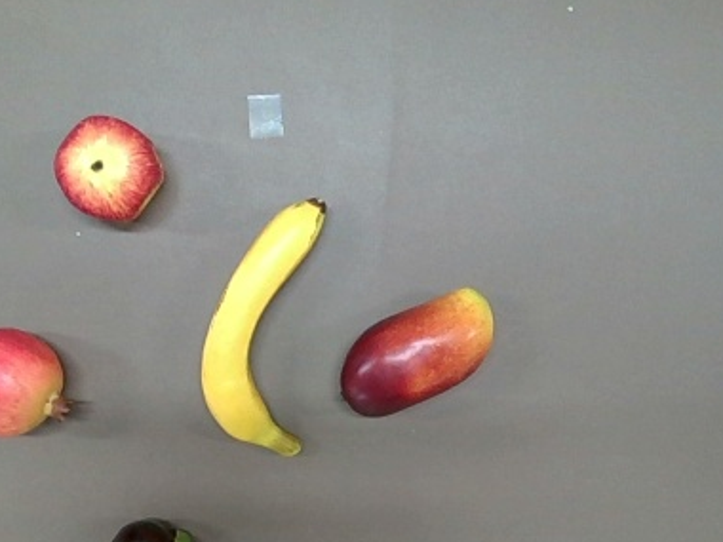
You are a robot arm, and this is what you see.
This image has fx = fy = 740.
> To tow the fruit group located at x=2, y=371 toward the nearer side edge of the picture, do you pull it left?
yes
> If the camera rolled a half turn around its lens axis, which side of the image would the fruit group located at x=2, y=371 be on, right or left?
right
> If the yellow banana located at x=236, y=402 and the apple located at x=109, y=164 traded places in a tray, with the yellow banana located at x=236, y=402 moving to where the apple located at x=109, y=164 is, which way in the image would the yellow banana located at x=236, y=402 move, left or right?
left
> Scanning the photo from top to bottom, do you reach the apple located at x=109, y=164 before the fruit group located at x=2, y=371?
yes
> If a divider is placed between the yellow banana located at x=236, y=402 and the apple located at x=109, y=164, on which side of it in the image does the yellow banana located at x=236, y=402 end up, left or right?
right
